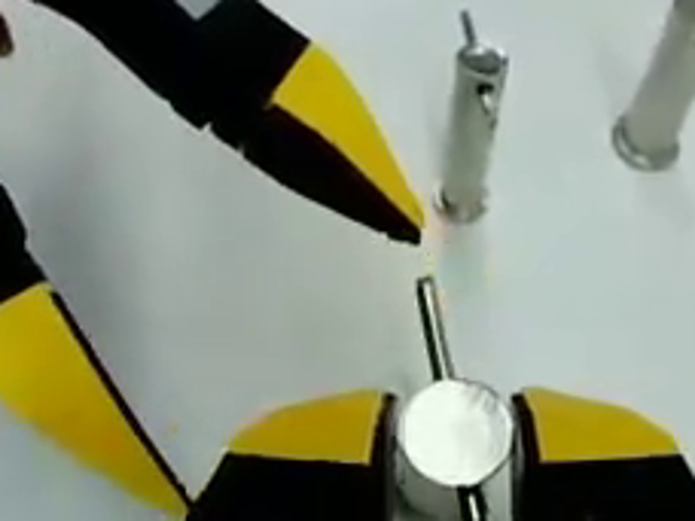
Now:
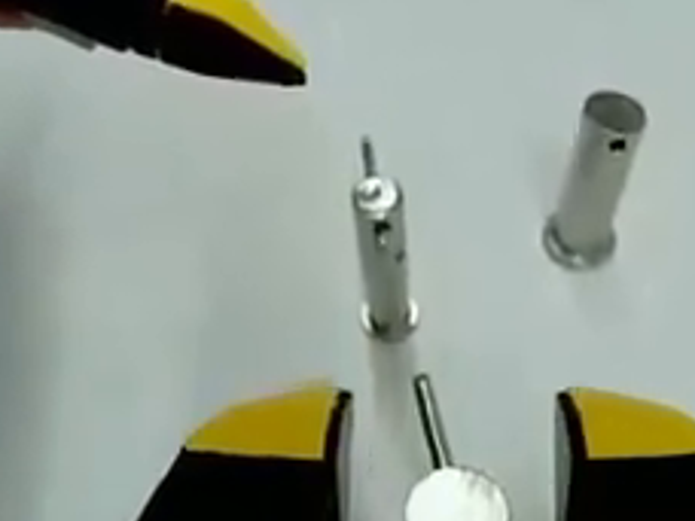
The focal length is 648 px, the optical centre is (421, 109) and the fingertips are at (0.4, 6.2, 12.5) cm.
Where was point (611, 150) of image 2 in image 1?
out of view
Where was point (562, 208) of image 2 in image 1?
[635, 106]
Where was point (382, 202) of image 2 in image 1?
[488, 63]
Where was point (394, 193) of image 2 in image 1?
[499, 58]
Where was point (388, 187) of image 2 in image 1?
[493, 52]
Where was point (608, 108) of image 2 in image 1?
out of view
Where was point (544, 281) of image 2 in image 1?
[610, 179]
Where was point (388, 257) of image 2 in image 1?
[483, 122]
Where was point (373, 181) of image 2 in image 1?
[476, 48]
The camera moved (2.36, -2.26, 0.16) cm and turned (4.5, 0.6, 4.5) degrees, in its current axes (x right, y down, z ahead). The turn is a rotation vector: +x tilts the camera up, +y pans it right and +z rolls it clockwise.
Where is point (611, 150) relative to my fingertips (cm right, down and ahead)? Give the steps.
In image 1: out of view, so can't triangulate
Depth by eye ≈ 18.4 cm
Right of the camera ≈ 5.6 cm
Down from the camera ≈ 1.2 cm
Offset = (right, down, depth) - fingertips = (5.6, 1.2, 18.4) - (0.4, 6.2, 12.5) = (5.2, -5.0, 5.9) cm
Between the fingers? no
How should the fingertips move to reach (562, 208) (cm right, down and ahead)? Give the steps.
In image 1: (635, 106)
Lens distortion: small
Without the rotation = (635, 106) rotated by (-4.5, -0.6, -4.5) degrees = (629, 140)
Parallax in y = 140 - 208 = -68 px
Pixels from centre = 140 - 109 = 31 px
Depth = (focal length · move down - pixels from centre · move ahead) / parallax = (648 · (-2.26) - 31 · 0.16) / (-68) = (-1464.48 - 4.96) / (-68) = -1469.44 / (-68) = 21.6 cm
Right of the camera ≈ 4.8 cm
Down from the camera ≈ 3.4 cm
Offset = (right, down, depth) - fingertips = (4.8, 3.4, 21.6) - (0.4, 6.2, 12.5) = (4.4, -2.8, 9.1) cm
Between the fingers? no
